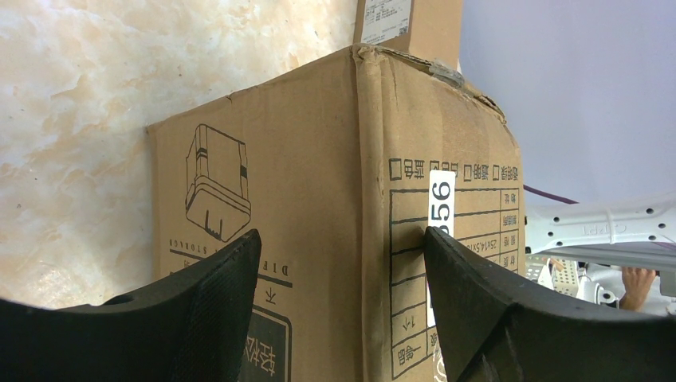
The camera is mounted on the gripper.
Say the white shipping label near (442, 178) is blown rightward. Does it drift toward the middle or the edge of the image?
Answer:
The edge.
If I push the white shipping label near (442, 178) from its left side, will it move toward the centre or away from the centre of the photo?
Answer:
Away from the centre.
